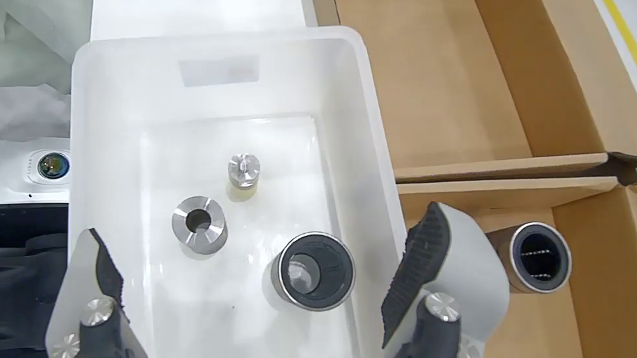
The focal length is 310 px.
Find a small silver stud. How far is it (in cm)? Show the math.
Pixel: (242, 169)
Opposite edges: (244, 153), (244, 190)
Size in pixels = 190 - 153 = 37 px
Real size ≈ 3.0 cm
Distance = focal length × real size / size in pixels = 310 × 3.0 / 37 = 25.1 cm
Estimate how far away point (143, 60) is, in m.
0.22
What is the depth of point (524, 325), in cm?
27.1
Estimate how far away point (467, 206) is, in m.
0.27
